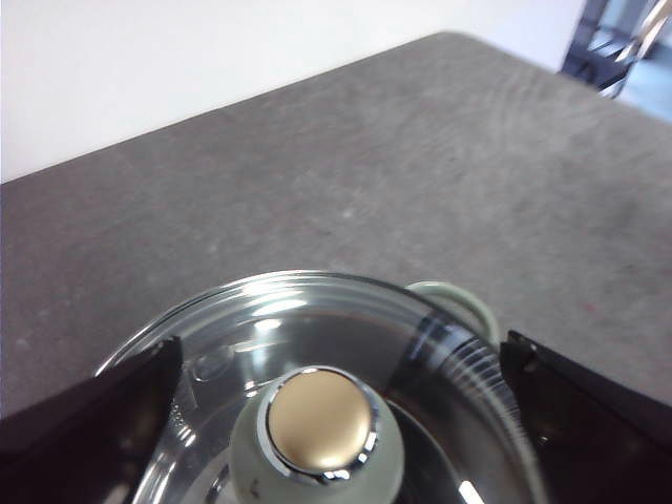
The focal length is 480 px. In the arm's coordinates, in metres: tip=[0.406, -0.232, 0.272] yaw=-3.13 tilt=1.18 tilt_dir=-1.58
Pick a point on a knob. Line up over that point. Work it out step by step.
Knob: pixel (320, 425)
Where the gripper would land: (336, 446)
Offset right in the image ≈ -0.006 m
Offset up in the image ≈ 0.008 m
Image right, in the arm's axes = (cos(yaw), sin(yaw)) = (cos(-3.13), sin(-3.13)) = (-1.000, -0.012)
Image up, in the arm's axes = (-sin(yaw), cos(yaw)) = (0.012, -1.000)
Move = offset right * image right + offset up * image up = -0.006 * (-1.000, -0.012) + 0.008 * (0.012, -1.000) = (0.006, -0.008) m
Goal = tip + move = (0.406, -0.232) + (0.006, -0.008) = (0.412, -0.240) m
Length of the move = sqrt(0.006^2 + (-0.008)^2) = 0.010 m
Already lined up (within 0.02 m)? 0.010 < 0.02, so yes
